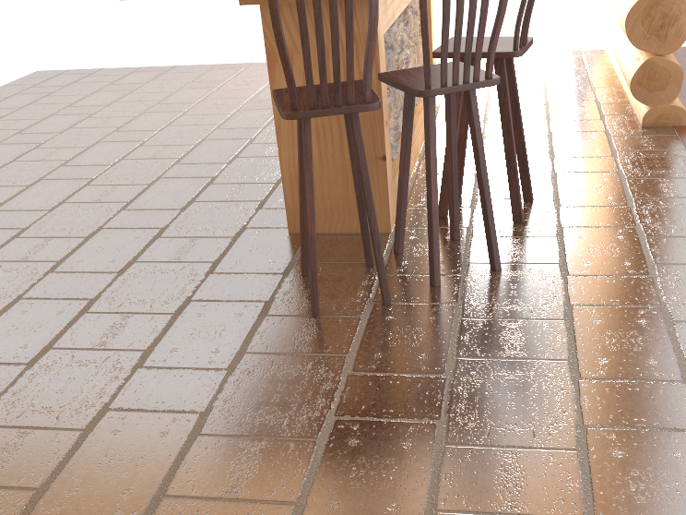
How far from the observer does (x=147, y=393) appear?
298cm

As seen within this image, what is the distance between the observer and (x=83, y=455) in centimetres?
268

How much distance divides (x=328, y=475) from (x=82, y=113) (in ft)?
17.7

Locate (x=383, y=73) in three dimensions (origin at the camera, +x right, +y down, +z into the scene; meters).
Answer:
(0.17, -0.79, 3.55)

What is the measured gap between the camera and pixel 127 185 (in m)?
5.17

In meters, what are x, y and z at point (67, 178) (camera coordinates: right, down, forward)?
(-1.78, -0.51, 5.41)

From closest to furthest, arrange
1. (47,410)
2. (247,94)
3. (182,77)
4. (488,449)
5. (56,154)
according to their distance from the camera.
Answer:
(488,449), (47,410), (56,154), (247,94), (182,77)

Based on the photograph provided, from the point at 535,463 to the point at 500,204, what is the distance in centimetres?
216

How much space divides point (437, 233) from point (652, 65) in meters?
2.63

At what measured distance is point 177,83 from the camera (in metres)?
7.83

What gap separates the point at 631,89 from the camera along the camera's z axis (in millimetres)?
5328

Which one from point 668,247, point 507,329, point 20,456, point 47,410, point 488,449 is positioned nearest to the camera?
point 488,449

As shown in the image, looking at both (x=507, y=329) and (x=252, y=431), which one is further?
(x=507, y=329)

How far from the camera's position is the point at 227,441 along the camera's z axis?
268cm

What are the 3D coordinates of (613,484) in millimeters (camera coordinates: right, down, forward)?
(782, 654, 2312)

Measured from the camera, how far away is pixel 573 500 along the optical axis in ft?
7.44

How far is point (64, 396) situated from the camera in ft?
9.90

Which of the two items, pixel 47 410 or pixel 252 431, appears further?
pixel 47 410

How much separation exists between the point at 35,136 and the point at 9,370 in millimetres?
3684

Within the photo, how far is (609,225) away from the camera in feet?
13.1

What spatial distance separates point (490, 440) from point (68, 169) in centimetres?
399

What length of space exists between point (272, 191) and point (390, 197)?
100 cm
